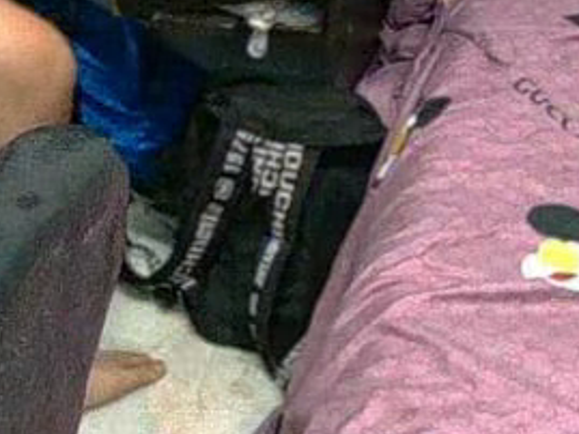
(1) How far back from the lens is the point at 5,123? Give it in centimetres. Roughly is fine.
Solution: 86 cm
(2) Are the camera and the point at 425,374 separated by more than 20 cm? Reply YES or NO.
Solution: YES
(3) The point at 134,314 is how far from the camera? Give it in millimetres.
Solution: 1276 mm
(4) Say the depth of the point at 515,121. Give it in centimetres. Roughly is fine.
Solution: 87 cm
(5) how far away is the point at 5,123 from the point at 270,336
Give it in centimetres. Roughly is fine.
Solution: 47 cm
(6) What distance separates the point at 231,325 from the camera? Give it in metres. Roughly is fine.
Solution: 1.20 m
